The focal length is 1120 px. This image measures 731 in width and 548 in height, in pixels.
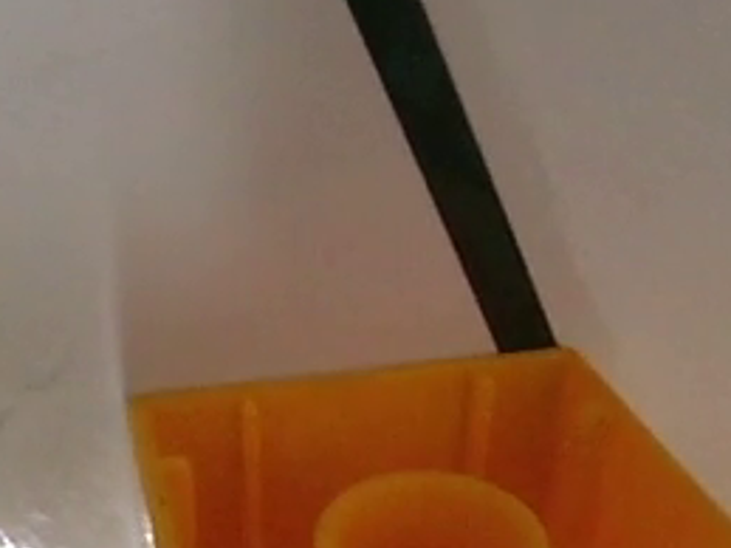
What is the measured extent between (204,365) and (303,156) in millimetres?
15

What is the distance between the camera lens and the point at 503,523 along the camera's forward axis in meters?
0.07

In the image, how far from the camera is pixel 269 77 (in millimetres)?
65

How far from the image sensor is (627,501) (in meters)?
0.07

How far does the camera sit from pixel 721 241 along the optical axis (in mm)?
79

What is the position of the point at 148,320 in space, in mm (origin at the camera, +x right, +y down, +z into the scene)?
(-14, 3, 69)

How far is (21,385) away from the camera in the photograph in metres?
0.07

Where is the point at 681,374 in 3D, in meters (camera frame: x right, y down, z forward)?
(0.023, 0.007, 0.082)

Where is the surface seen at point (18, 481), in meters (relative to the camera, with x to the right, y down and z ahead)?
(-0.023, 0.014, 0.071)

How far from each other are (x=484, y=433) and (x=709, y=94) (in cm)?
2.6

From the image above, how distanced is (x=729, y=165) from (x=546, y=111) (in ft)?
0.05

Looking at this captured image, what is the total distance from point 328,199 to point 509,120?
0.039 ft

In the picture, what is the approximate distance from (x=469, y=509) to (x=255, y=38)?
0.104ft

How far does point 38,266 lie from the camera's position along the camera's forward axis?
6.6 cm

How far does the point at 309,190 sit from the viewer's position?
0.225 ft

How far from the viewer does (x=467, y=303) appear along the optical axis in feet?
0.25

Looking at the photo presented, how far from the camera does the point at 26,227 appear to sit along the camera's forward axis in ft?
0.21
